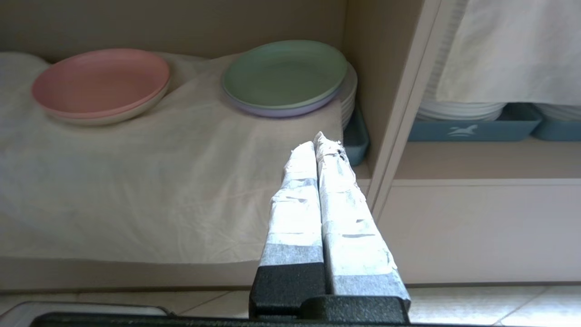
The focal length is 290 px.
the point at 44,287 depth estimate (mm) = 651
the point at 129,295 observed depth (mm) = 680
camera range to the point at 364,50 (mm) = 452
the point at 25,203 camera range (mm) = 429
the point at 129,295 → the point at 41,280 length (mm) = 179
